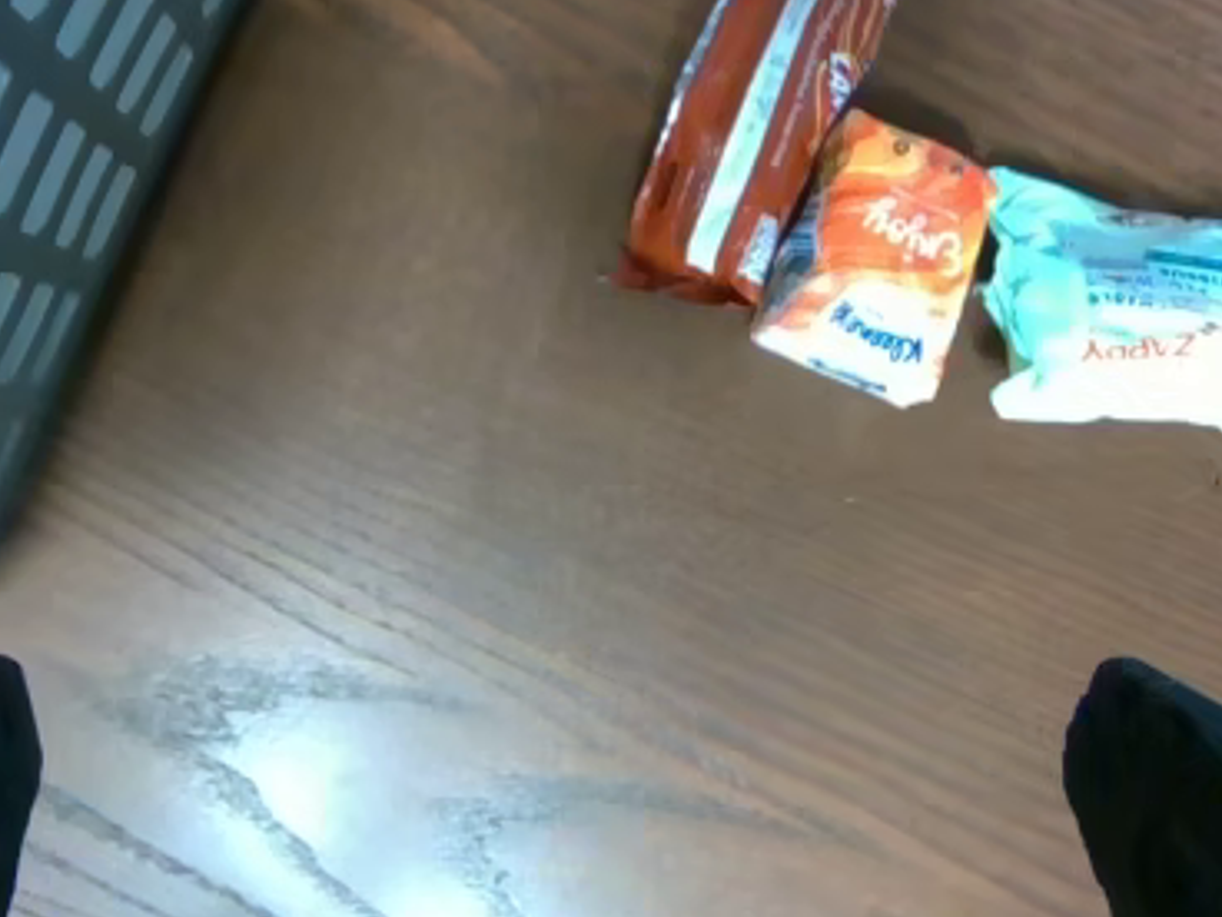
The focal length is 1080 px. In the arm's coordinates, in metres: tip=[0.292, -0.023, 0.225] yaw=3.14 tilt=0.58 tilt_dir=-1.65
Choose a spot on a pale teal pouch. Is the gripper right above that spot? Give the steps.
Pale teal pouch: pixel (1177, 323)
Going straight down, the gripper lands at: (503, 542)
Offset right in the image ~ 0.187 m
Offset up in the image ~ 0.063 m
Image right, in the arm's axes = (cos(yaw), sin(yaw)) = (cos(3.14), sin(3.14)) = (-1.000, 0.002)
Image up, in the arm's axes = (-sin(yaw), cos(yaw)) = (-0.002, -1.000)
Move = offset right * image right + offset up * image up = 0.187 * (-1.000, 0.002) + 0.063 * (-0.002, -1.000) = (-0.187, -0.063) m
Goal = tip + move = (0.292, -0.023) + (-0.187, -0.063) = (0.105, -0.086) m
Distance to move = sqrt((-0.187)**2 + (-0.063)**2) = 0.197 m
Lined up (within 0.02 m)? 0.197 >= 0.02, so no
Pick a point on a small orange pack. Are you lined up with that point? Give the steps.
Small orange pack: pixel (881, 257)
Going straight down, the gripper lands at: (503, 542)
Offset right in the image ~ 0.105 m
Offset up in the image ~ 0.082 m
Image right, in the arm's axes = (cos(yaw), sin(yaw)) = (cos(3.14), sin(3.14)) = (-1.000, 0.002)
Image up, in the arm's axes = (-sin(yaw), cos(yaw)) = (-0.002, -1.000)
Move = offset right * image right + offset up * image up = 0.105 * (-1.000, 0.002) + 0.082 * (-0.002, -1.000) = (-0.105, -0.082) m
Goal = tip + move = (0.292, -0.023) + (-0.105, -0.082) = (0.187, -0.105) m
Distance to move = sqrt((-0.105)**2 + (-0.082)**2) = 0.133 m
Lined up (within 0.02 m)? 0.133 >= 0.02, so no
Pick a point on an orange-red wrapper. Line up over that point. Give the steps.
Orange-red wrapper: pixel (785, 58)
Going straight down, the gripper lands at: (503, 542)
Offset right in the image ~ 0.079 m
Offset up in the image ~ 0.140 m
Image right, in the arm's axes = (cos(yaw), sin(yaw)) = (cos(3.14), sin(3.14)) = (-1.000, 0.002)
Image up, in the arm's axes = (-sin(yaw), cos(yaw)) = (-0.002, -1.000)
Move = offset right * image right + offset up * image up = 0.079 * (-1.000, 0.002) + 0.140 * (-0.002, -1.000) = (-0.079, -0.140) m
Goal = tip + move = (0.292, -0.023) + (-0.079, -0.140) = (0.213, -0.163) m
Distance to move = sqrt((-0.079)**2 + (-0.140)**2) = 0.161 m
Already lined up (within 0.02 m)? 0.161 >= 0.02, so no
